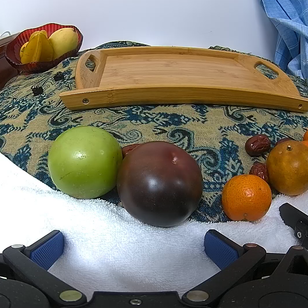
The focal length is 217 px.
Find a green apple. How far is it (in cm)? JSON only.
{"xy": [84, 161], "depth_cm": 14.4}
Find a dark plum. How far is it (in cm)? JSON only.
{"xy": [160, 184], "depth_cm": 13.4}
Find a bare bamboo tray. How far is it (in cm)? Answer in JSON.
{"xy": [182, 76], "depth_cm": 31.4}
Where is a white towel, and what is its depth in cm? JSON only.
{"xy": [107, 245], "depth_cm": 14.2}
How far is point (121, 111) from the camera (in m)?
0.25
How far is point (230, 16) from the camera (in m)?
0.57
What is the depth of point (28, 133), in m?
0.24
